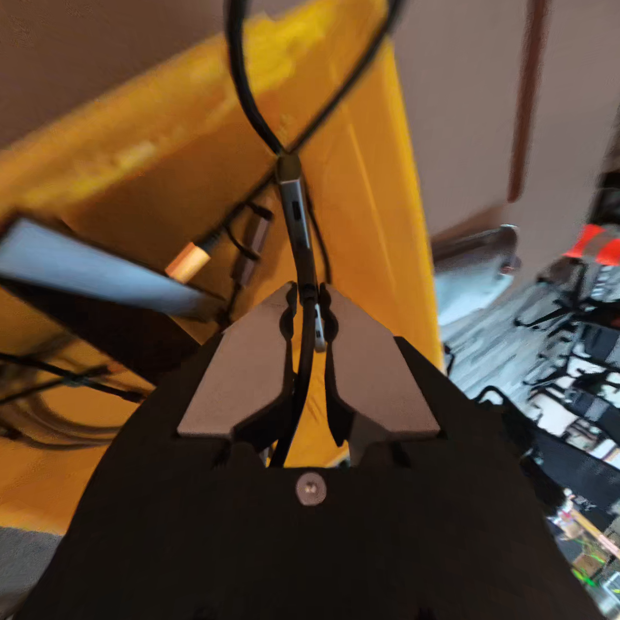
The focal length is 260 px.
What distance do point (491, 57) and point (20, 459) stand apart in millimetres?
458

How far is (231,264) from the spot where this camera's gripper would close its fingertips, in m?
0.07

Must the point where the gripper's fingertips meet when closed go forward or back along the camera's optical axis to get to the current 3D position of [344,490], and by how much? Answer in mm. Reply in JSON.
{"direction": "back", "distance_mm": 103}

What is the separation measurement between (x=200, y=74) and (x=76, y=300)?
96 millimetres

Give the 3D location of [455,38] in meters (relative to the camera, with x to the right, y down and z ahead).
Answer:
(0.106, -0.197, 0.189)

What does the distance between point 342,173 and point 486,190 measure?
218 millimetres

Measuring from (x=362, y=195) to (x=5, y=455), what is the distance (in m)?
0.28

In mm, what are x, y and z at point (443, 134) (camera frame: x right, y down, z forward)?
(114, -149, 221)

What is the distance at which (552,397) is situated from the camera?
322.1cm

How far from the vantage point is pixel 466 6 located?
0.18 metres

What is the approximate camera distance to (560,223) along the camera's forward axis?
0.36 m

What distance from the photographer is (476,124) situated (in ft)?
0.76

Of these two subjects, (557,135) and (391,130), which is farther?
(557,135)

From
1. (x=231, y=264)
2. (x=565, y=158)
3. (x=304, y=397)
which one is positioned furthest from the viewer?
(x=565, y=158)

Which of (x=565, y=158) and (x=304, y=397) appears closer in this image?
(x=304, y=397)

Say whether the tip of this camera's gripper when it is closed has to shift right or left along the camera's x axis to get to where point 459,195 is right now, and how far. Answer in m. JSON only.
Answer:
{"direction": "right", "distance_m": 0.150}

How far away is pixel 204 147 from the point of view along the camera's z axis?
15.4 centimetres

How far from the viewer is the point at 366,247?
6.56 inches

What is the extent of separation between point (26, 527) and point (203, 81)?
26.4cm

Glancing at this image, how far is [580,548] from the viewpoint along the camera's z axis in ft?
13.30

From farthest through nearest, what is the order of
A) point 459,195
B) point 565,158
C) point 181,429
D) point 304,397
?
point 565,158, point 459,195, point 304,397, point 181,429

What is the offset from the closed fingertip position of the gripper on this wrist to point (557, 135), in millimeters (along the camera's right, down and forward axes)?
(266, -173, 126)

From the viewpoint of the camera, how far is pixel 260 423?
6.7 cm

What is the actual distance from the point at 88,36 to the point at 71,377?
18.8cm

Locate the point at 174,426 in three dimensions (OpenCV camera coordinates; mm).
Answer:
(-34, 29, 64)

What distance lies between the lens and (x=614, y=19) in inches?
9.42

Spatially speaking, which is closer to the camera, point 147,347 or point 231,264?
point 147,347
